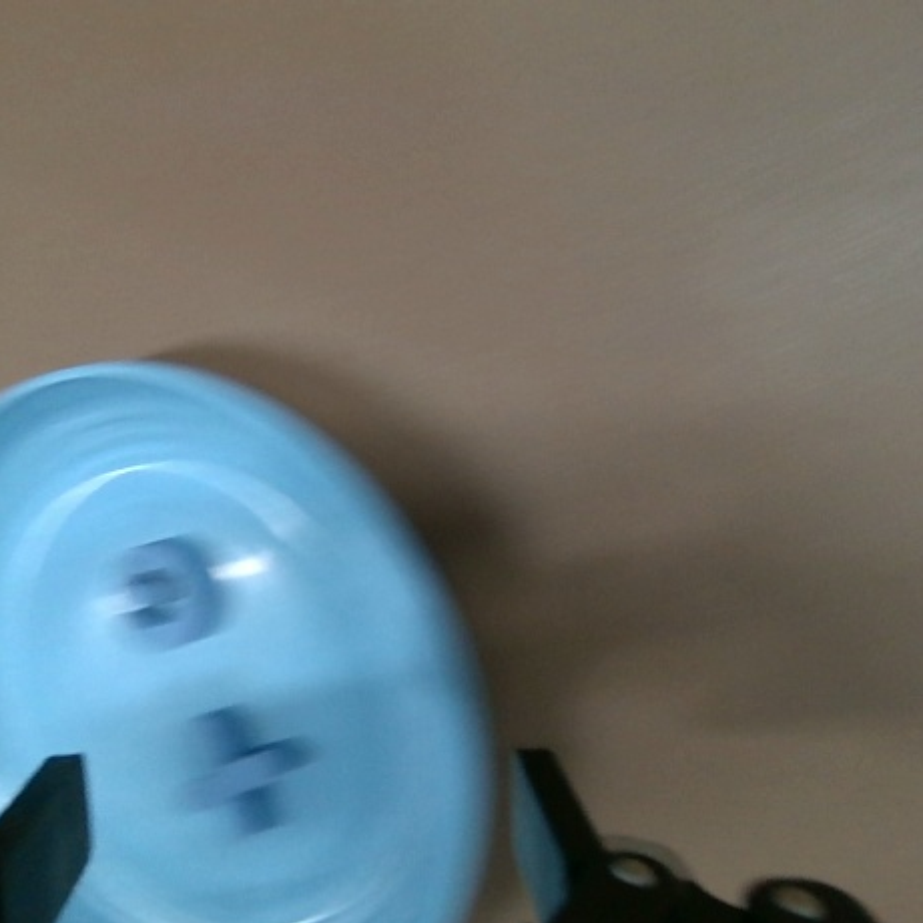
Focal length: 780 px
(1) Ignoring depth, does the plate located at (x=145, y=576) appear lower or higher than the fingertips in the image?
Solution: Higher
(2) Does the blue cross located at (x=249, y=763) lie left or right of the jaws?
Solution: Left
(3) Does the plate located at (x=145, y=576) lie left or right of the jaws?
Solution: Left
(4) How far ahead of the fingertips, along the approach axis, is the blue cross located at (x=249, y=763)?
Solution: Roughly 5.2 centimetres
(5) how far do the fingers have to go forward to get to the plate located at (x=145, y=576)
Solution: Roughly 6.6 centimetres
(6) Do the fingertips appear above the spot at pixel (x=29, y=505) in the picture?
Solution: No
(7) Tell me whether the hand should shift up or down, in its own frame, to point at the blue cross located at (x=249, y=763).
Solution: Down
